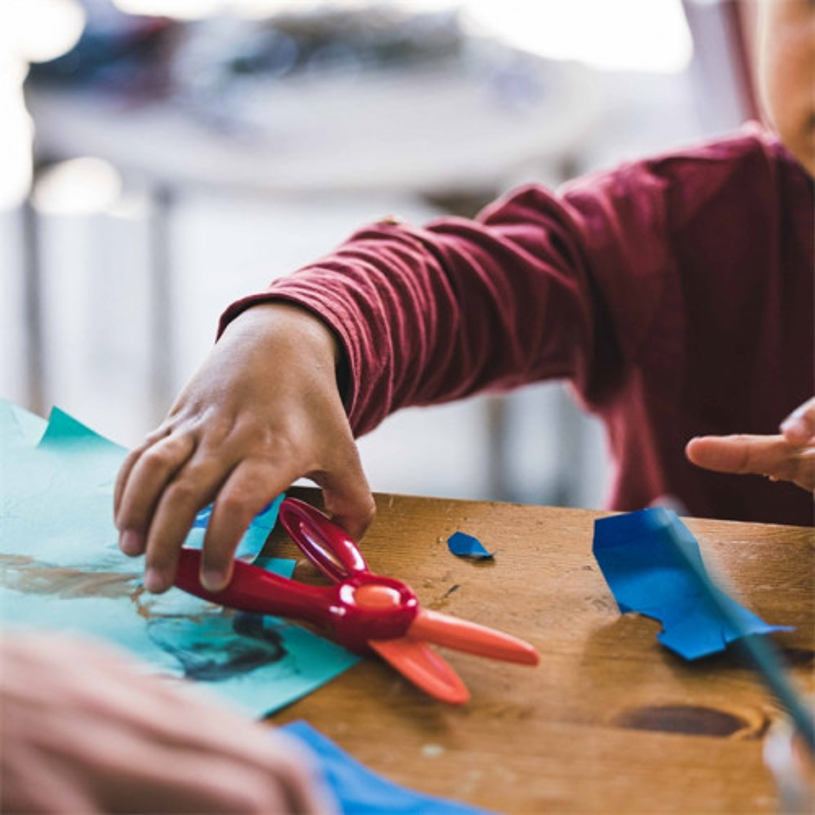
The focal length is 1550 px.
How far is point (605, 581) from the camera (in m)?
0.554
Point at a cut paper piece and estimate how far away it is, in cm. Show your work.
Pixel: (667, 582)
Endpoints: (599, 519), (729, 643)
Span in pixels = sqrt((729 - 599)^2 + (643 - 519)^2) = 180 px
Physical span: about 6.4 cm
Depth = focal length * physical span / span in pixels = 1550 * 6.4 / 180 = 55.1 cm
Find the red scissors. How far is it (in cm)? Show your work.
Pixel: (356, 607)
Endpoints: (183, 551), (535, 662)
Span in pixels = sqrt((535 - 183)^2 + (662 - 551)^2) = 369 px
Physical span: about 12.1 cm
Depth = focal length * physical span / span in pixels = 1550 * 12.1 / 369 = 50.8 cm
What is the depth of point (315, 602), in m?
0.516
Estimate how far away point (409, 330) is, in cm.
73.0
